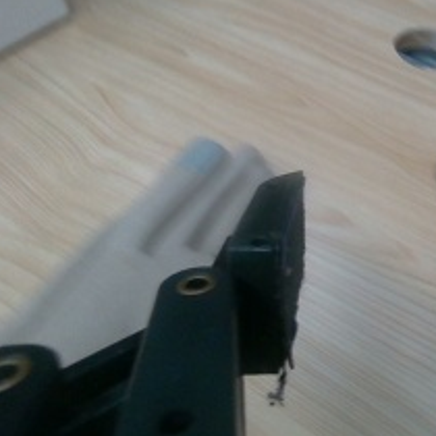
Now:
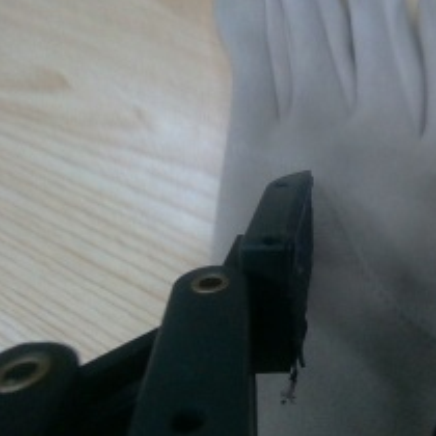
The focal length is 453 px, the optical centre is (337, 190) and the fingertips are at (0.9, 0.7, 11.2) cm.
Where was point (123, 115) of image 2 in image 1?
[391, 247]
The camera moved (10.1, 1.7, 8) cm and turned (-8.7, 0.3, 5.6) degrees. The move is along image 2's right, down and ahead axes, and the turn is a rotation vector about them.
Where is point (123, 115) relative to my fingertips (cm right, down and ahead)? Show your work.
Match in image 1: (391, 247)
Lens distortion: small
Corrected for the turn = (391, 247) rotated by (8.7, -0.3, -5.6) degrees = (390, 173)
Shift in x = 390 - 123 = 267 px
Pixels from centre = 390 - 337 = 53 px
Depth = (focal length * move right - pixels from centre * move ahead) / shift = (453 * 10.1 - 53 * 8) / 267 = (4575.3 - 424) / 267 = 4151.3 / 267 = 15.5 cm
Right of the camera = (x - centre x) * depth / focal length = (123 - 337) * 15.5 / 453 = -7.3 cm
Down from the camera = (y - centre y) * depth / focal length = (115 - 190) * 15.5 / 453 = -2.6 cm
From the fingertips = (right, down, depth) - fingertips = (-7.3, -2.6, 15.5) - (0.9, 0.7, 11.2) = (-8.2, -3.3, 4.3) cm
Between the fingers? no
